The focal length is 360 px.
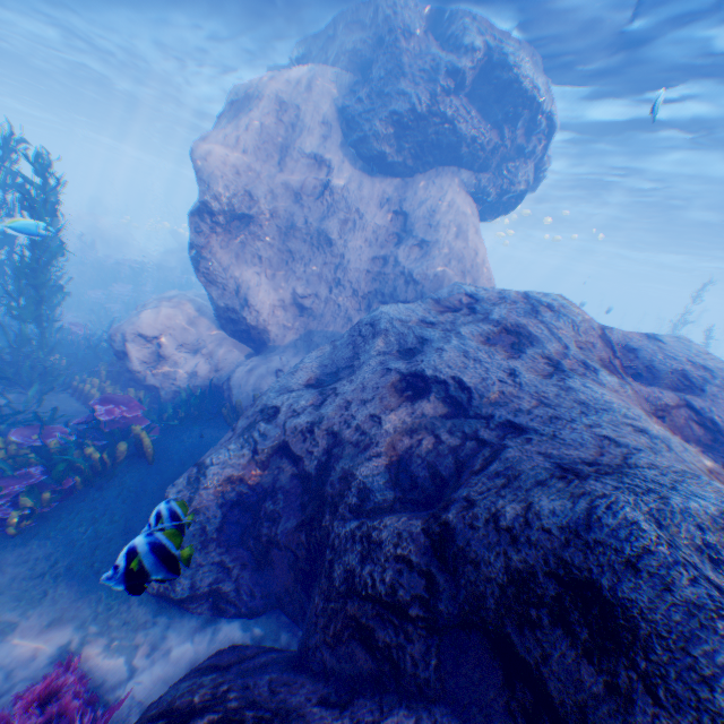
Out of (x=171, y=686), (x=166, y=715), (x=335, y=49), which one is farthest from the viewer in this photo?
(x=335, y=49)

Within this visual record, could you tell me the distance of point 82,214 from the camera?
106ft

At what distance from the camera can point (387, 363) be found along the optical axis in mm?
6480

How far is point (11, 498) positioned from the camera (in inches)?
207

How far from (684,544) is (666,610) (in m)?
0.50

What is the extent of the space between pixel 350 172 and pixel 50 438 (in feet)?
31.9

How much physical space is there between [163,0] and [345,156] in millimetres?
9775

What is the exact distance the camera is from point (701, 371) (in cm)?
631

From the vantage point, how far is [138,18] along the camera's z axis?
48.0ft

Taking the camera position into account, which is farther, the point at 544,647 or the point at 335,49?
the point at 335,49

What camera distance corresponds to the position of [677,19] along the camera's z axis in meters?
8.92

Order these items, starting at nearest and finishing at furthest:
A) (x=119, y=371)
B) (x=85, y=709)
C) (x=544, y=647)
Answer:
(x=544, y=647)
(x=85, y=709)
(x=119, y=371)

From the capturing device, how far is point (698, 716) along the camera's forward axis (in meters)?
1.96

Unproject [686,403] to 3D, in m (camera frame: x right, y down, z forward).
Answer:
(5.11, 0.65, 5.71)

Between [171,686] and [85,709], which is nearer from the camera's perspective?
[85,709]

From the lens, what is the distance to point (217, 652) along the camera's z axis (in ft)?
13.3

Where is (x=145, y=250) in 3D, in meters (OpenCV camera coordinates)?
(-21.00, -10.80, 35.09)

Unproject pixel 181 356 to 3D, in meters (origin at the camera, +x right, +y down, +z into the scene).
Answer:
(-4.67, -0.13, 9.38)

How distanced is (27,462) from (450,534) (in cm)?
623

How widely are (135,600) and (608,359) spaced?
25.2 feet

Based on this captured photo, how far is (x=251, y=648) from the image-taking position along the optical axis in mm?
4105

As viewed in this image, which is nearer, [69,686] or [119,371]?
[69,686]

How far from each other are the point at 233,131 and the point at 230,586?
10728 mm
